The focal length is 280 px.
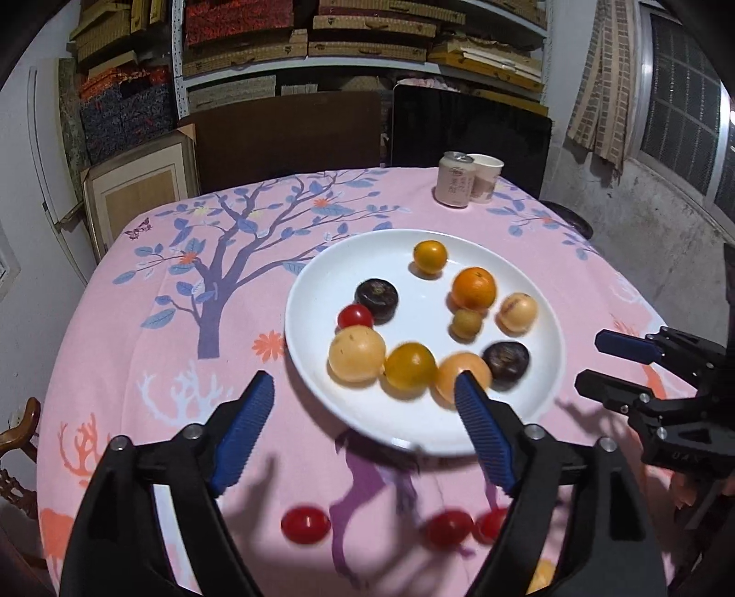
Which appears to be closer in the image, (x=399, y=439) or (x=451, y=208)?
(x=399, y=439)

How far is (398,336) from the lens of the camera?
9.91 inches

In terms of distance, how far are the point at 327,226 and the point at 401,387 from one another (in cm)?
27.2

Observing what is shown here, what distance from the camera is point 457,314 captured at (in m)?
0.244

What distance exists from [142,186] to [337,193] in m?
1.053

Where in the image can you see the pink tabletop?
[138, 368]

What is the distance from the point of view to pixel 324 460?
0.177 meters

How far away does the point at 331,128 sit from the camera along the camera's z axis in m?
1.064

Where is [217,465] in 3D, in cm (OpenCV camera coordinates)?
(-4.1, 4.6, 6.2)

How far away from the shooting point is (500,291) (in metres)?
0.292

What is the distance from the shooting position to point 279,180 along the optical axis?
0.515 metres

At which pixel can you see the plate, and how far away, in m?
(313,294), 0.258 m

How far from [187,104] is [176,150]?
0.222m

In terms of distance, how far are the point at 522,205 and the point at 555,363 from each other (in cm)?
41.1

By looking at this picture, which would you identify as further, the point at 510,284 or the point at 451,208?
the point at 451,208

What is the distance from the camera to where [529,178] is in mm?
1348

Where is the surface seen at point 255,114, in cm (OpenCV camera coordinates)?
(-45.5, -79.3, 93.2)

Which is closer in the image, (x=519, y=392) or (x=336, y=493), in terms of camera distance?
(x=336, y=493)

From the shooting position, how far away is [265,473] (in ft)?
0.544
